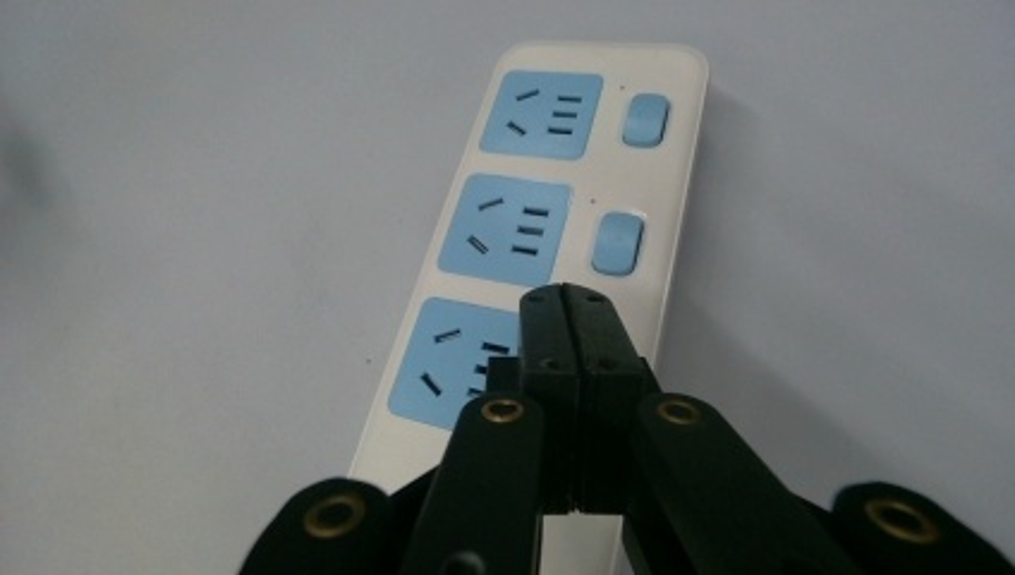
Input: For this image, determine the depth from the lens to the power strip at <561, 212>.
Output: Looks like 145 millimeters.
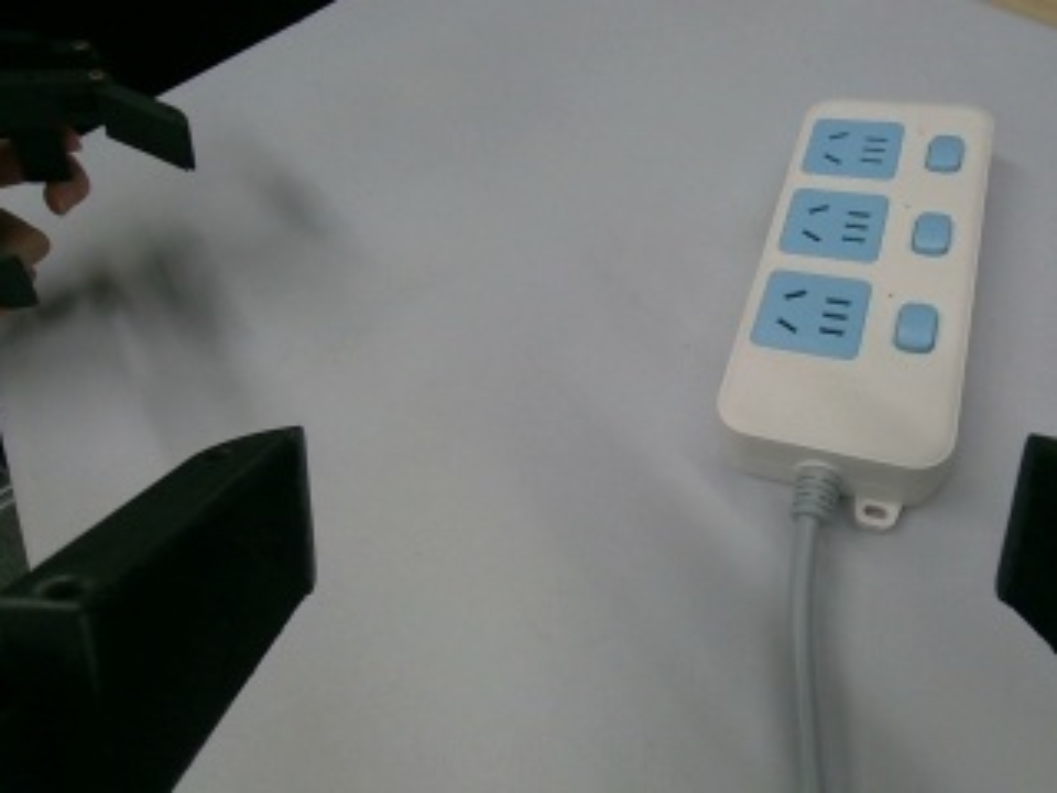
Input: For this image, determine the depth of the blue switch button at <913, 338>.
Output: Looks like 218 millimeters.
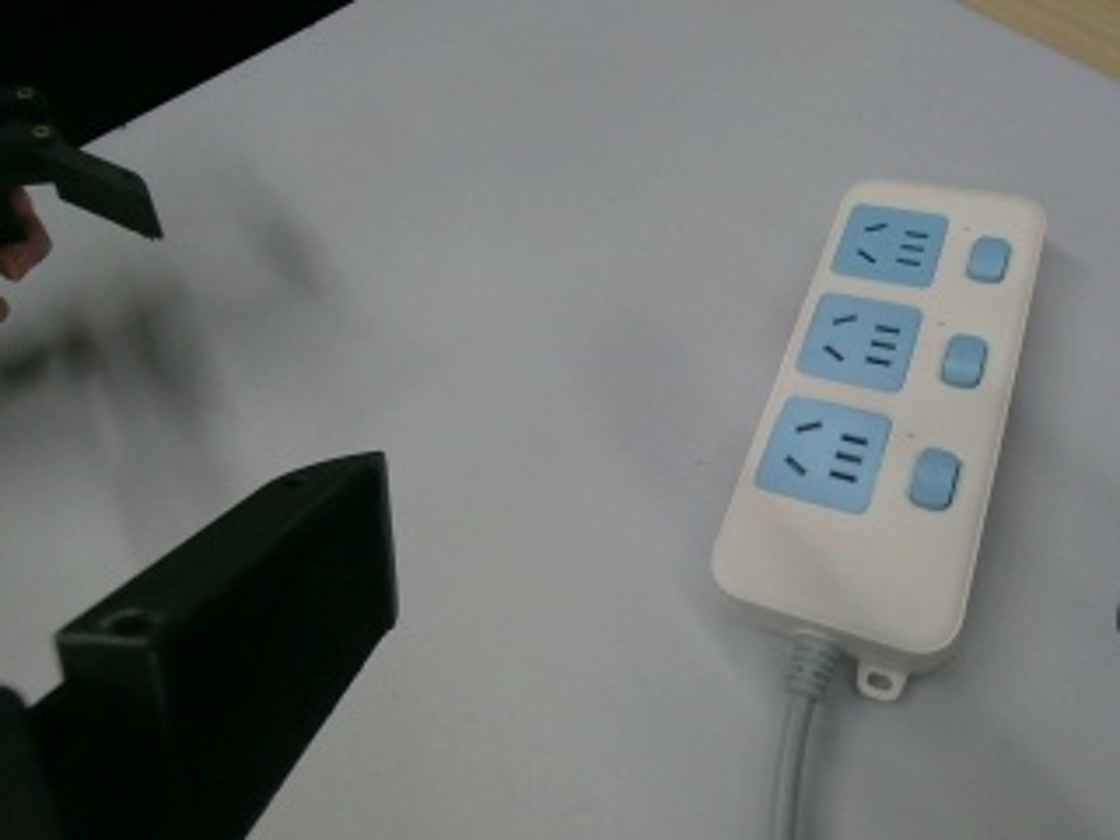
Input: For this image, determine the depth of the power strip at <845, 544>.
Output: Looks like 209 millimeters.
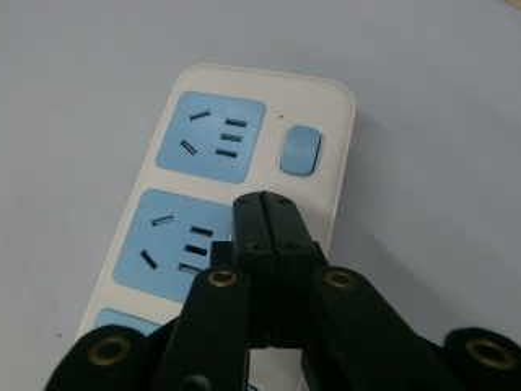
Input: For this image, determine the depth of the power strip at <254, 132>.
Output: Looks like 124 millimeters.
